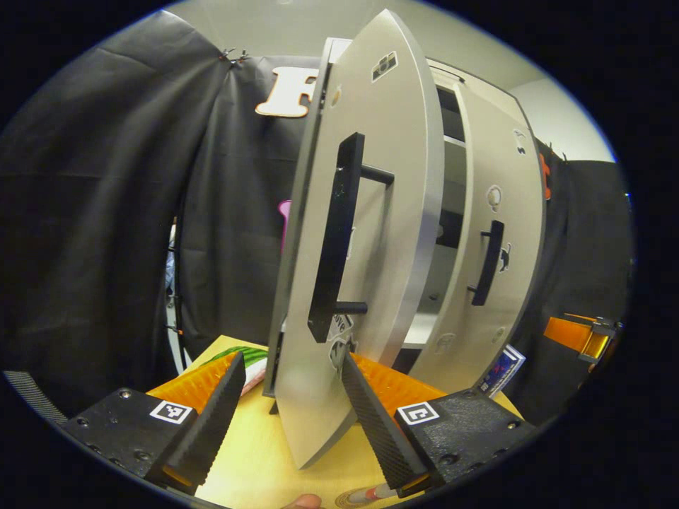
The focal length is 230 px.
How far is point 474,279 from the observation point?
0.216 m

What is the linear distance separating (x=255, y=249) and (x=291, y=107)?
568mm

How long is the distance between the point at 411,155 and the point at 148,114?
0.652 meters

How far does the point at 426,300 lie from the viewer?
2.252ft

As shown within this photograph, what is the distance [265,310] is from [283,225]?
1.112ft

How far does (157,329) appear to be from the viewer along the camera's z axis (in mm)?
526

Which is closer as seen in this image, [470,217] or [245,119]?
[470,217]

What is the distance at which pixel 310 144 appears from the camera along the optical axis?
0.306m

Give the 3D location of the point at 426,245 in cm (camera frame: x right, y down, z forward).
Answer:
(4.6, -0.5, 11.4)

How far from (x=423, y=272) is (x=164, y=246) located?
2.293 ft

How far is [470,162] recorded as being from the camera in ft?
0.647

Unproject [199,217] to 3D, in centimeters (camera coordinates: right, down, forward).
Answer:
(-43.0, -13.7, 60.0)

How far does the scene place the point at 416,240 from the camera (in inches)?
4.48

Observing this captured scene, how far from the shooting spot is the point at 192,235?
0.601m

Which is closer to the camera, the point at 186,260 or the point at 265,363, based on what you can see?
the point at 265,363

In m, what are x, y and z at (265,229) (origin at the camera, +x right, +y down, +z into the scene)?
(-0.232, -0.092, 0.685)

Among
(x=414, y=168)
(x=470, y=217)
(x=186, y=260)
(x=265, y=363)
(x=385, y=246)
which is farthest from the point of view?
(x=186, y=260)

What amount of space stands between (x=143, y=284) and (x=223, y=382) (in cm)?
61.6

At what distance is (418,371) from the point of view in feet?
0.767

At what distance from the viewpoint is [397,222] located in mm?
130

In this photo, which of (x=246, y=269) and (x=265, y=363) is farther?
(x=246, y=269)

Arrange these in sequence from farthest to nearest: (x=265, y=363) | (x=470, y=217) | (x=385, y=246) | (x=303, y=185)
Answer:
(x=265, y=363) → (x=303, y=185) → (x=470, y=217) → (x=385, y=246)

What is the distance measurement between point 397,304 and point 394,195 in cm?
7.3
